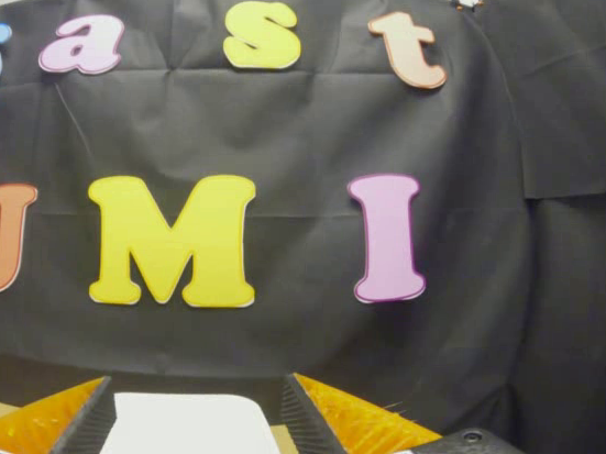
(1) camera to pixel [271, 372] distance pls
(Unit: cm)
Solution: The distance between the lens and pixel [271, 372] is 68 cm.
(2) Please tell me the depth of pixel [30, 401] as seen from the camera. (Unit: cm)
Solution: Measured from the camera, pixel [30, 401] is 53 cm away.
(3) Has pixel [385, 284] got more than 40 cm of space between it and the camera? (Y/N)
Solution: Y
(4) How far away from the viewer does pixel [66, 235] sit, in cm?
Solution: The depth at pixel [66, 235] is 61 cm.
(5) Find the depth of pixel [353, 146]. (Unit: cm)
Solution: From the lens, pixel [353, 146] is about 77 cm away.
(6) Based on this photo, what's the distance between pixel [66, 235] and pixel [385, 284], in cm?
Solution: Pixel [385, 284] lies at a distance from pixel [66, 235] of about 69 cm.
(7) Need depth of pixel [145, 357] from the camera. (Unit: cm)
Solution: Pixel [145, 357] sits 62 cm from the camera.
(8) How far is pixel [353, 146] from pixel [114, 126], in cm?
Solution: Between pixel [353, 146] and pixel [114, 126], the distance is 54 cm.
